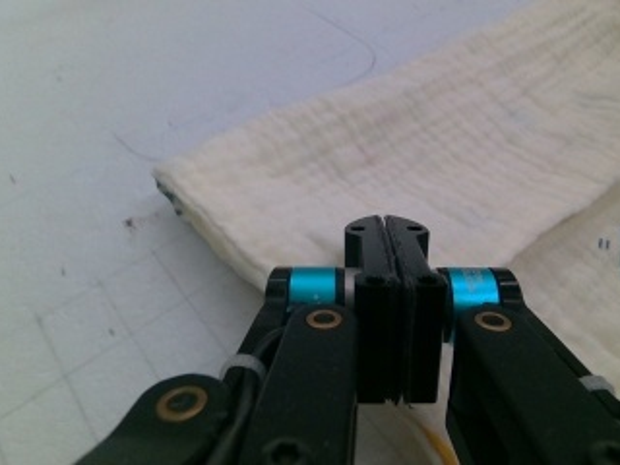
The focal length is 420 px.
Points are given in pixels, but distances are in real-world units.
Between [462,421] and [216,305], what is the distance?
89 millimetres

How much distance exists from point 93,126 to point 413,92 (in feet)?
0.477

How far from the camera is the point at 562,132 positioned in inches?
7.25

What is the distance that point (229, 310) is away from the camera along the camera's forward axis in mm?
138

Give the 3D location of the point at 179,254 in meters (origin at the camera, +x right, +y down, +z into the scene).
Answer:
(-0.046, 0.008, 0.152)

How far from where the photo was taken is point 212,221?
0.442 feet

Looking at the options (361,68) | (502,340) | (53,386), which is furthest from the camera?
(361,68)

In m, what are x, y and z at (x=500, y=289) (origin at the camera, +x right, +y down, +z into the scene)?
(0.037, 0.011, 0.078)

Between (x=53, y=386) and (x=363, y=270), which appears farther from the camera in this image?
(x=53, y=386)

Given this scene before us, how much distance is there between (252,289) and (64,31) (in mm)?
213

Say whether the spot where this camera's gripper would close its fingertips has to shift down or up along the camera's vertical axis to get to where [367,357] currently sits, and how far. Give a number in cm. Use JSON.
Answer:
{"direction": "down", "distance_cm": 1.7}

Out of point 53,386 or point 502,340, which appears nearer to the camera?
point 502,340

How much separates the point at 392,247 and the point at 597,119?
161 millimetres

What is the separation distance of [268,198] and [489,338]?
105 millimetres

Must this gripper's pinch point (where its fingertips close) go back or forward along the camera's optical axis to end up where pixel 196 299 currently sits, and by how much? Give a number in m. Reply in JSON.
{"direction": "forward", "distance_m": 0.029}

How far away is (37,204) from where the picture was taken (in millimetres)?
168

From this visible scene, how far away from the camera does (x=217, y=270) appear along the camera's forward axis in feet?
0.476

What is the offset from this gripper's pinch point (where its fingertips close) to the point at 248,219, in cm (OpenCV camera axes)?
(-3.8, -1.2, 3.1)

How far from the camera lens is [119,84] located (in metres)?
0.217

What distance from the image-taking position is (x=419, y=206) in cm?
15.8

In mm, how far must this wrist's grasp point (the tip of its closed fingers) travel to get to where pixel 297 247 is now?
33

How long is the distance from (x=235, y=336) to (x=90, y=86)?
16.0cm

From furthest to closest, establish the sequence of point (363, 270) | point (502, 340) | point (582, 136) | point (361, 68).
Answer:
1. point (361, 68)
2. point (582, 136)
3. point (363, 270)
4. point (502, 340)

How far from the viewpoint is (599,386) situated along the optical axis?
0.058 m

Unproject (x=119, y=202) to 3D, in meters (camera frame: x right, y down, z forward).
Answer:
(-0.073, -0.012, 0.168)

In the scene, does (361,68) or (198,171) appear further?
(361,68)

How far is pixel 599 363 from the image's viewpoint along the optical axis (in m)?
0.124
